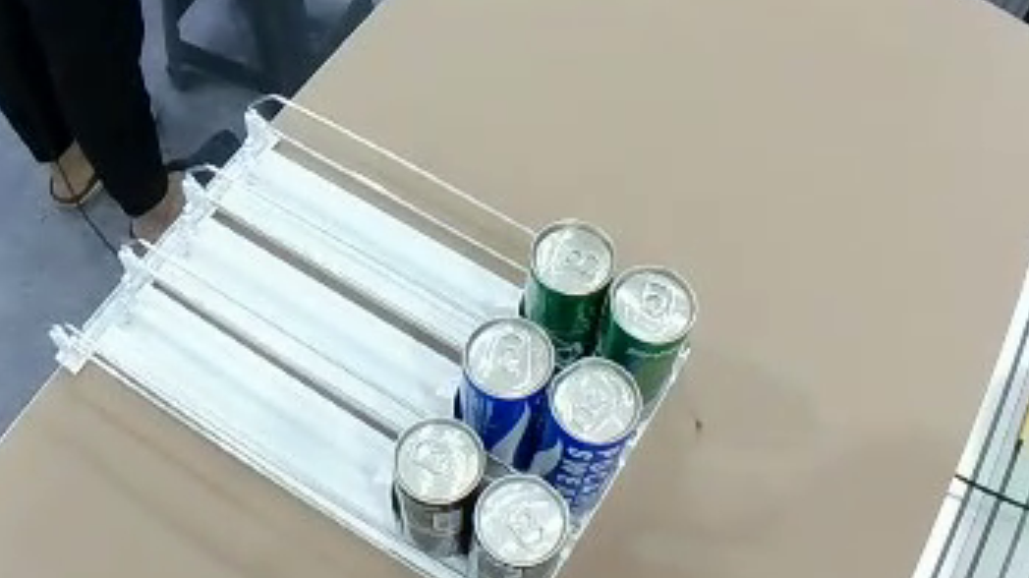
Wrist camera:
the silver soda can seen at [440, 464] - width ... 47 millimetres
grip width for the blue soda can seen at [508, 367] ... 46 millimetres
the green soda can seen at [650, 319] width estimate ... 48 millimetres
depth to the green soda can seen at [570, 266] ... 620 millimetres
